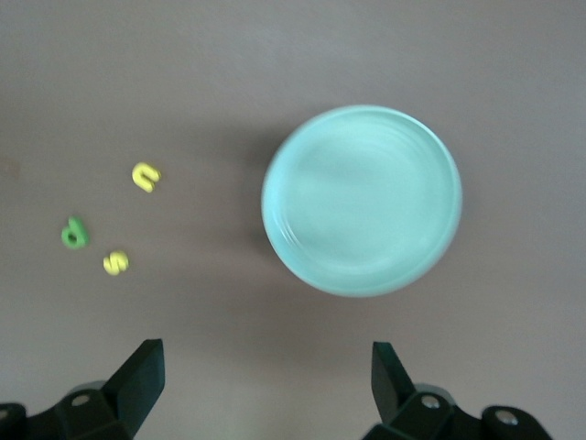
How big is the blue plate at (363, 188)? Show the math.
Real size: about 19.9 cm
Edges: (262, 201), (461, 201)
Apparent size = 461 - 262 = 199 px
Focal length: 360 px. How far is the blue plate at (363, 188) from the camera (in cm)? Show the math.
Distance = focal length * real size / apparent size = 360 * 19.9 / 199 = 36.0 cm
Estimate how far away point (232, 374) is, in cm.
45.4
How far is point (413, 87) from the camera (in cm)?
34.3
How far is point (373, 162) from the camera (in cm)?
36.3
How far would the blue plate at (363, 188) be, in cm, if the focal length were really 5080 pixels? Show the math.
Distance = focal length * real size / apparent size = 5080 * 19.9 / 199 = 508.0 cm
